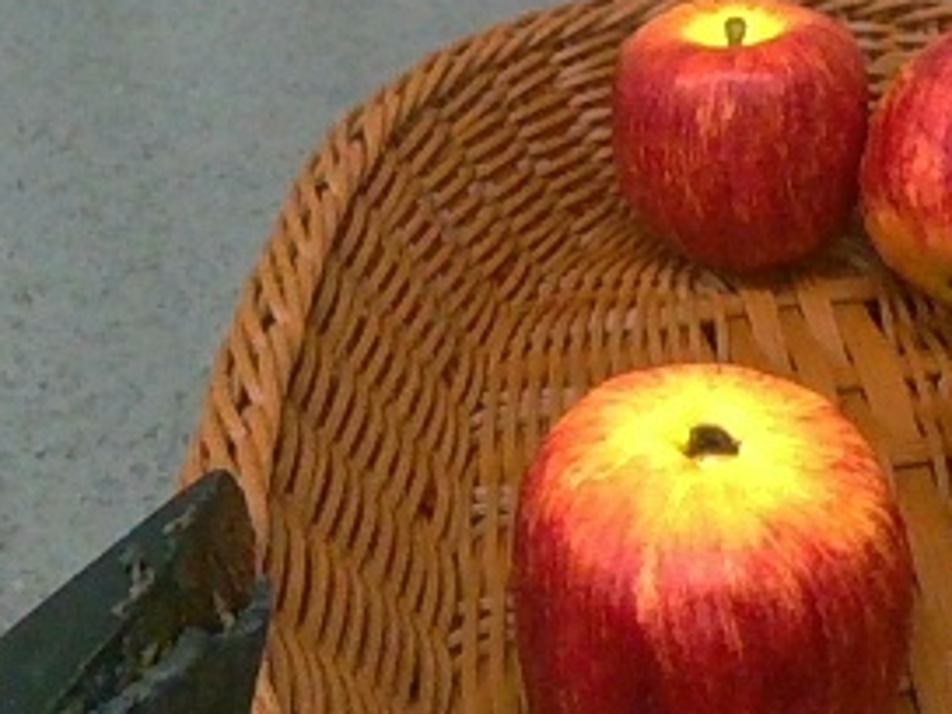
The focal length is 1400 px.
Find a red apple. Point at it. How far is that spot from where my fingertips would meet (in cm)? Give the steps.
Where the fingertips would meet: pixel (810, 493), depth: about 10.2 cm
Red apple: pixel (708, 537), depth: about 21.2 cm
Forward = object depth - fingertip depth = 21.2 - 10.2 = 11.0 cm
Right of the fingertips: about -0.6 cm
Down from the fingertips: about 3.0 cm
Distance = sqrt(forward^2 + right^2 + down^2) = sqrt(11.0^2 + (-0.6)^2 + 3.0^2) = 11.4 cm
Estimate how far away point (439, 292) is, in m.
0.344
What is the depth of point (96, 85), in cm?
50.8
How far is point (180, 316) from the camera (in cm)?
38.3
